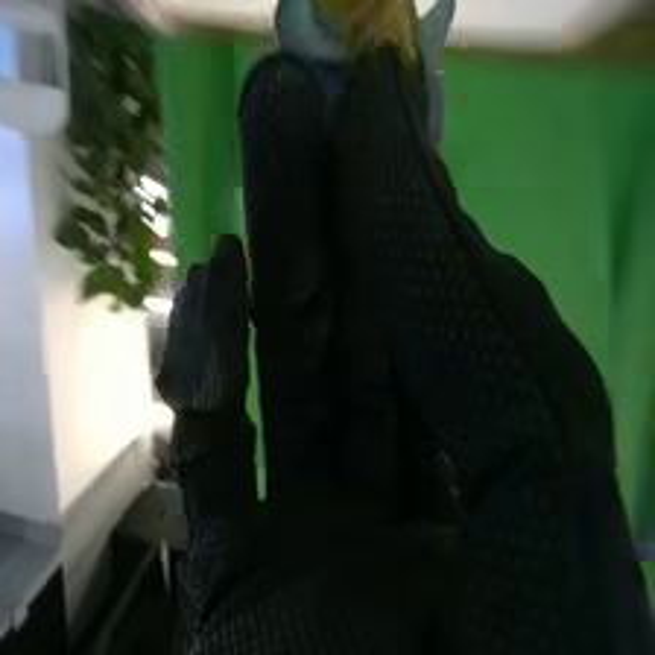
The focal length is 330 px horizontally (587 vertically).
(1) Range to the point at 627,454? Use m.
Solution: The camera is 1.16 m from the point at 627,454.
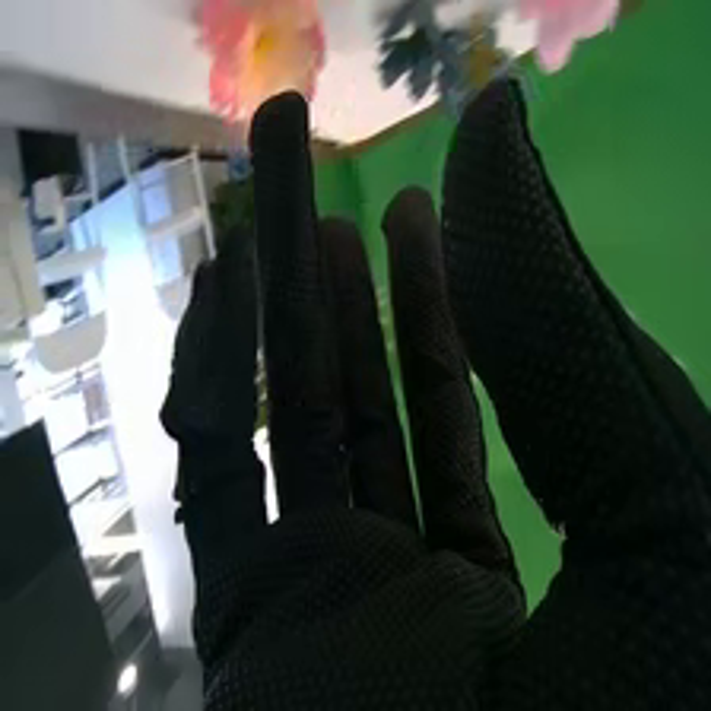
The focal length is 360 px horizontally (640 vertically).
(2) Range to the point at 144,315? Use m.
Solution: The camera is 2.71 m from the point at 144,315.
